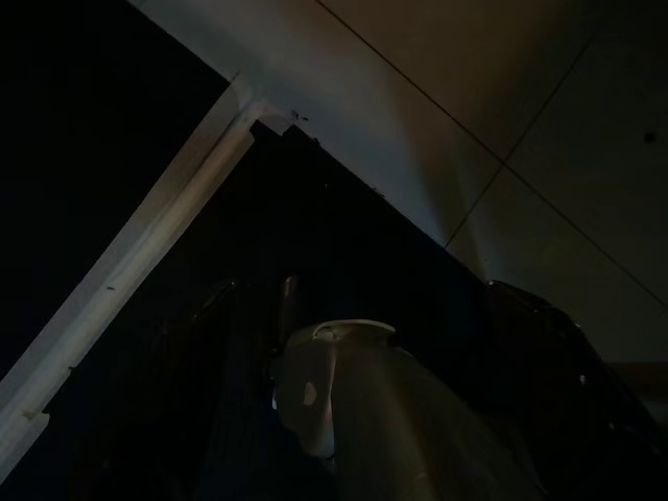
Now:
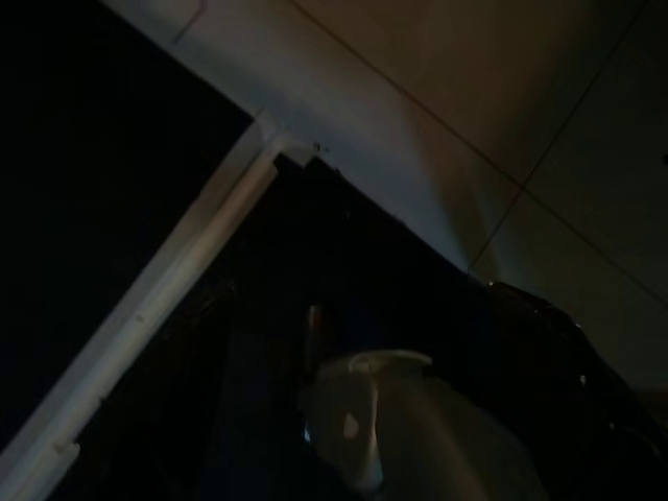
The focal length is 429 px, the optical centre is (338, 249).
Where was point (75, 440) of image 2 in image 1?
[44, 410]
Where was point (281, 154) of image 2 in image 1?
[258, 122]
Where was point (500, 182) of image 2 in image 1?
[481, 156]
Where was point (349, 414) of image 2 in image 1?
[309, 382]
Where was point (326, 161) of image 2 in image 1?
[304, 130]
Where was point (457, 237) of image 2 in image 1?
[436, 211]
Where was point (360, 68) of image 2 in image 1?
[341, 34]
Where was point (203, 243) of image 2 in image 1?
[175, 212]
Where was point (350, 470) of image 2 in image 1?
[311, 436]
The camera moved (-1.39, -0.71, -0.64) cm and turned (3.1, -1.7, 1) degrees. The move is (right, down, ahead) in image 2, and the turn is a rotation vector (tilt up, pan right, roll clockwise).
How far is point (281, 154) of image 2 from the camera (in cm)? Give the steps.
Match in image 1: (258, 122)
Lens distortion: small
Without the rotation = (258, 122) rotated by (-3.1, 1.7, -1) degrees = (270, 149)
Parallax in x = 270 - 281 = -11 px
Pixels from centre = 270 - 338 = -68 px
Depth = (focal length · move right - pixels from centre · move ahead) / parallax = (429 · (-1.39) - (-68) · (-0.64)) / (-11) = (-596.31 - 43.52) / (-11) = -639.83 / (-11) = 58.2 cm
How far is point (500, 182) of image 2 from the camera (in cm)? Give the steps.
Match in image 1: (481, 156)
Lens distortion: small
Without the rotation = (481, 156) rotated by (-3.1, 1.7, -1) degrees = (492, 177)
Parallax in x = 492 - 500 = -8 px, too small to triangulate
Depth by eye ≈ 67.3 cm
